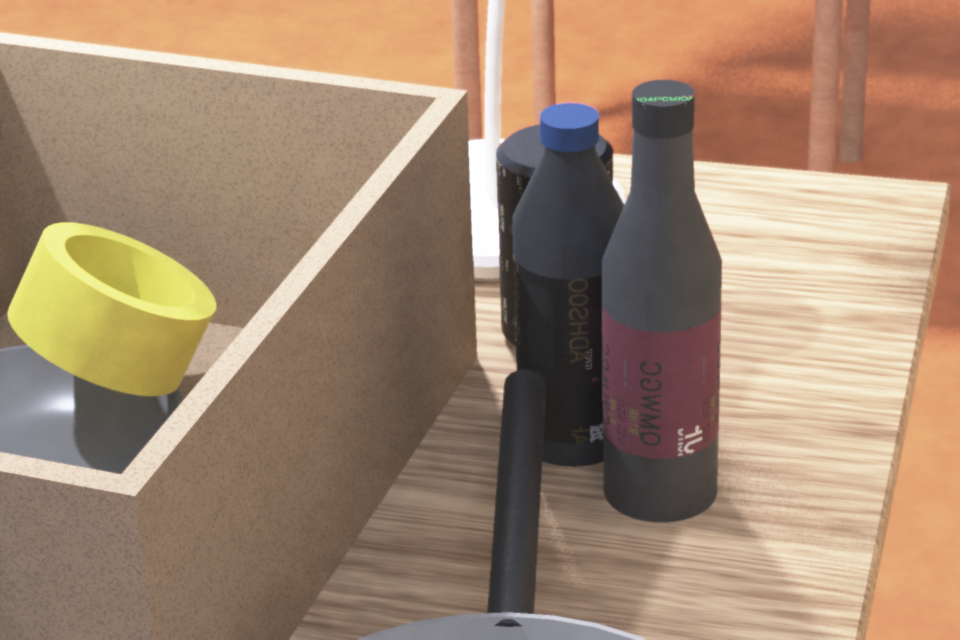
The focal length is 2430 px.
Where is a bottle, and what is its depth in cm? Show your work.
Location: (565, 280)
Edges: (514, 280), (601, 287)
Apparent size = √((601 − 514)² + (287 − 280)²) = 87 px
Actual size ≈ 4.7 cm
Distance = focal length × actual size / apparent size = 2430 × 4.7 / 87 = 131.3 cm
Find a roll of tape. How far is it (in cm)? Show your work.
Location: (106, 317)
Edges: (27, 270), (195, 350)
Apparent size = √((195 − 27)² + (350 − 270)²) = 186 px
Actual size ≈ 9.8 cm
Distance = focal length × actual size / apparent size = 2430 × 9.8 / 186 = 128.0 cm
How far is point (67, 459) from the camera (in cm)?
131.4
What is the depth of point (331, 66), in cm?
323.9
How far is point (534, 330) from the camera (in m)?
1.27
